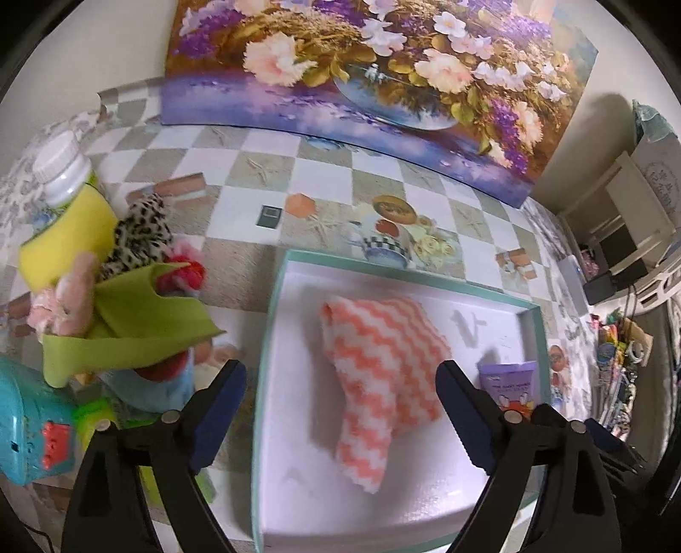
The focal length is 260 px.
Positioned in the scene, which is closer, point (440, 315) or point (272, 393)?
point (272, 393)

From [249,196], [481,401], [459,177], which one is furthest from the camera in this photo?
[459,177]

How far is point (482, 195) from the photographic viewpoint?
1.137 feet

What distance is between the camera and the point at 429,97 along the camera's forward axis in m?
0.25

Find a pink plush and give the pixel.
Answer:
(64, 298)

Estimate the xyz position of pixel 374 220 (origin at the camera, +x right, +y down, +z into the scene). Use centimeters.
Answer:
(3.6, -7.3, 25.8)

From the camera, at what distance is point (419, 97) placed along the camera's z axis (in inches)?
9.79

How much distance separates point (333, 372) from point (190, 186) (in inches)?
8.84

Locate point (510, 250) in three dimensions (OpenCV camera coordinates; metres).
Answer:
(0.245, -0.059, 0.311)

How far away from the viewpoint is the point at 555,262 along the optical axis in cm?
35.5

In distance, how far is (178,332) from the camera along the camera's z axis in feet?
0.41

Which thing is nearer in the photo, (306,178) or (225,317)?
(225,317)

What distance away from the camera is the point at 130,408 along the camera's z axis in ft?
0.42

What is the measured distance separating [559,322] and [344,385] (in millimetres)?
369

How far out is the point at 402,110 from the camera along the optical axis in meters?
0.27

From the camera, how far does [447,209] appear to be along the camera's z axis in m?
0.30

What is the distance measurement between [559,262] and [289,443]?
20.36 inches

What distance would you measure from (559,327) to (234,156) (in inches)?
19.82
